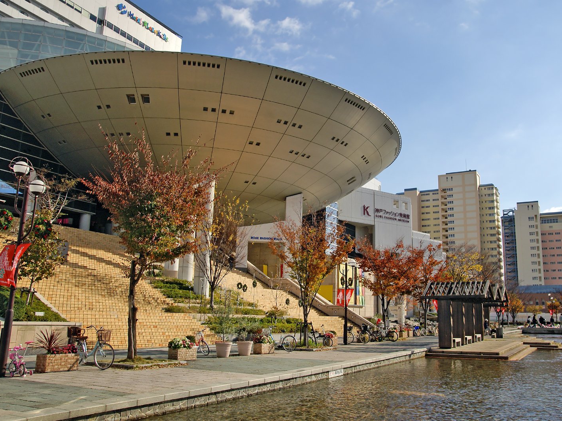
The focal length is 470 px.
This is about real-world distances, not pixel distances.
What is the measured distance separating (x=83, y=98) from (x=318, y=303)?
75.5ft

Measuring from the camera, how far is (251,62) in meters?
29.5

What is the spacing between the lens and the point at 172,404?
26.2 feet

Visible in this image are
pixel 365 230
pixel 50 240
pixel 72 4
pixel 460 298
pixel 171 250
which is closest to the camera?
pixel 171 250

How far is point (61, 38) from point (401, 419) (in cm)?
5193

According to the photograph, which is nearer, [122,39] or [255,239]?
[255,239]

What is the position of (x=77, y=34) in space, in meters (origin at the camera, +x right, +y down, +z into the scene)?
(-21.67, -18.71, 49.96)

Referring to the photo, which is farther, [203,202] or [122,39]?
[122,39]

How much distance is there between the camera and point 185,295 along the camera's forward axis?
93.8 feet

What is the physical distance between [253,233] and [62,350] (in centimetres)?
4622

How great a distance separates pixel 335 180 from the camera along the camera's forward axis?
145 ft

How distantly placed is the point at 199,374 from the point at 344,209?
64531mm

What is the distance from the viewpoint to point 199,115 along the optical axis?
106 ft

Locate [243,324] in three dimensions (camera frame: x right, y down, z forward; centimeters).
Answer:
(-164, 501, 2045)

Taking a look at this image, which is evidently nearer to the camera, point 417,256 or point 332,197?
point 417,256

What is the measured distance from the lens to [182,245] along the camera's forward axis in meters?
14.3

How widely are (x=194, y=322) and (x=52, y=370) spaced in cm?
1165

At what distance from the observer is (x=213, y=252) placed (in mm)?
30366

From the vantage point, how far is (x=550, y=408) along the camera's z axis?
850 centimetres

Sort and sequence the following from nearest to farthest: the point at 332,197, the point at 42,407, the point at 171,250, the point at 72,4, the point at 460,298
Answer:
the point at 42,407 < the point at 171,250 < the point at 460,298 < the point at 332,197 < the point at 72,4

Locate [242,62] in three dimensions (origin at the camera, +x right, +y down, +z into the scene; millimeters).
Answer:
(-2408, -9323, 29383)

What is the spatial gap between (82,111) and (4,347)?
26238 millimetres

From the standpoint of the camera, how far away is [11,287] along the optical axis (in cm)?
1096
